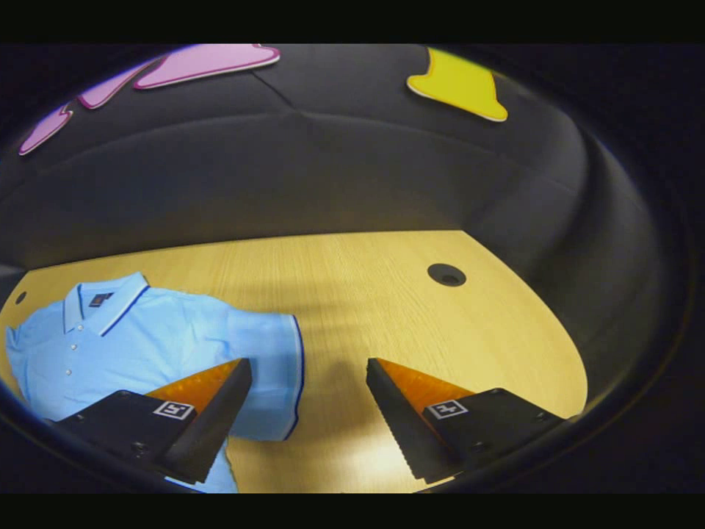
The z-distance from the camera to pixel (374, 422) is 12.9 centimetres.
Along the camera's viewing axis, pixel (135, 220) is 21.1 centimetres out.
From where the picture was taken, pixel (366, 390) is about 15.6 centimetres away.
